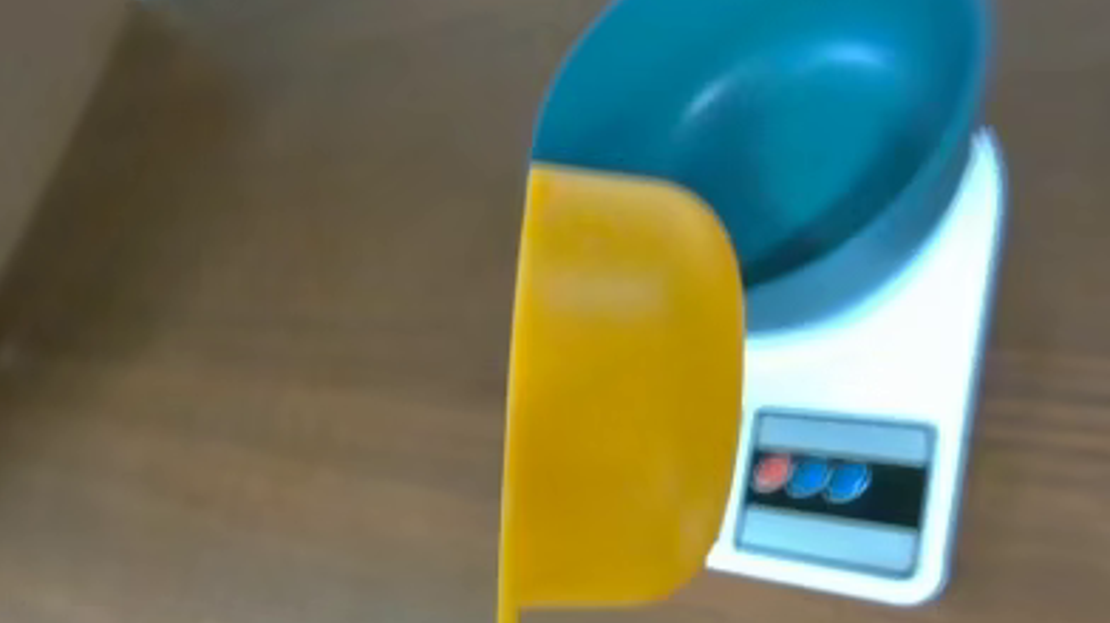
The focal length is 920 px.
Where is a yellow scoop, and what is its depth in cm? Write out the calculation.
Location: (630, 329)
Edge pixels: (504, 461), (731, 472)
Span in pixels = √((731 - 504)² + (472 - 461)²) = 227 px
True span ≈ 2.6 cm
Depth = focal length · true span / span in pixels = 920 · 2.6 / 227 = 10.5 cm
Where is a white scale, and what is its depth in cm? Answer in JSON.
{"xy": [867, 324], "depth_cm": 34.5}
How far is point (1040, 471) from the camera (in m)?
0.317
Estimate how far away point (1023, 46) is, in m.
0.387
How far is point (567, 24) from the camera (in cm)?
56.2
